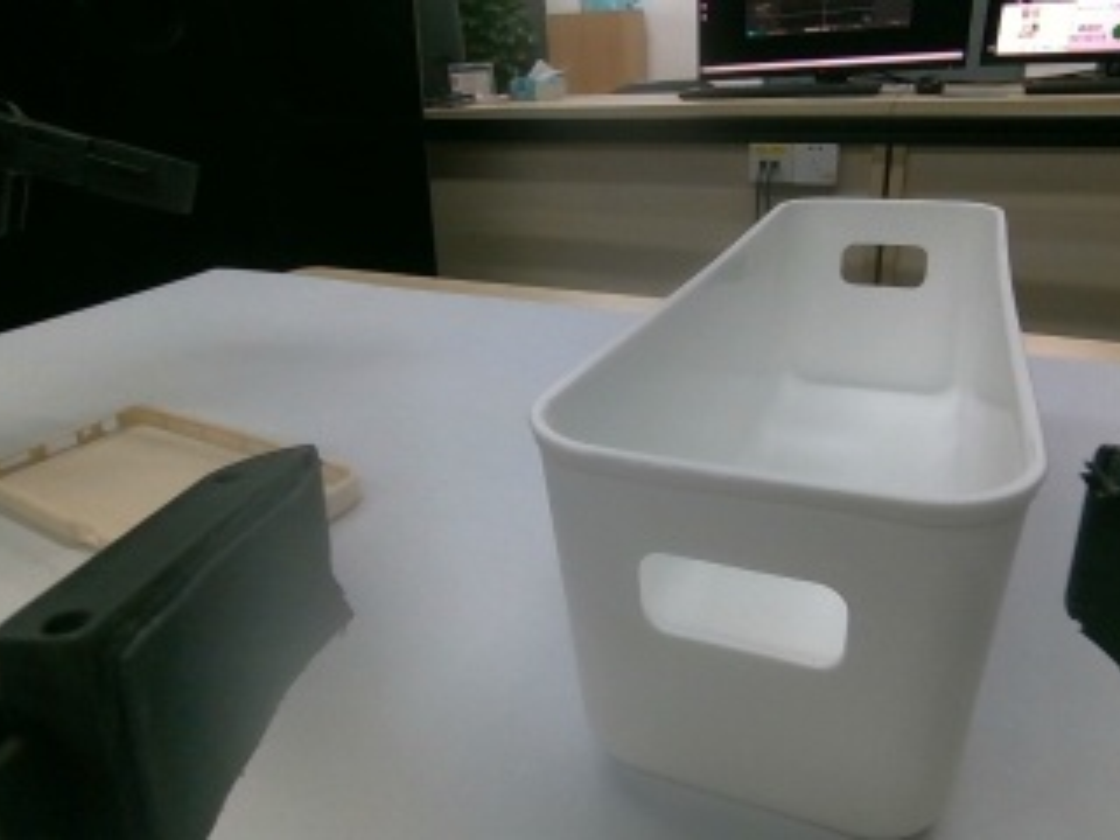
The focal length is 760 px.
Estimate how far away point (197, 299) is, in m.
0.606
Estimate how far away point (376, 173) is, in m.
1.469
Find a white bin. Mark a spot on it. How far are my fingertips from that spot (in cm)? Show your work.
Where the fingertips would meet: at (688, 462), depth ≈ 11.2 cm
White bin: at (792, 442), depth ≈ 34.1 cm
Ahead = object depth − fingertip depth = 34.1 − 11.2 = 22.9 cm
Right of the fingertips ≈ 6.5 cm
Down from the fingertips ≈ 0.4 cm
Total distance = √(ahead² + right² + down²) = √(22.9² + 6.5² + 0.4²) = 23.8 cm
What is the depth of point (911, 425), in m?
0.349
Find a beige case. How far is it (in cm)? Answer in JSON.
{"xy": [92, 481], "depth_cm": 34.6}
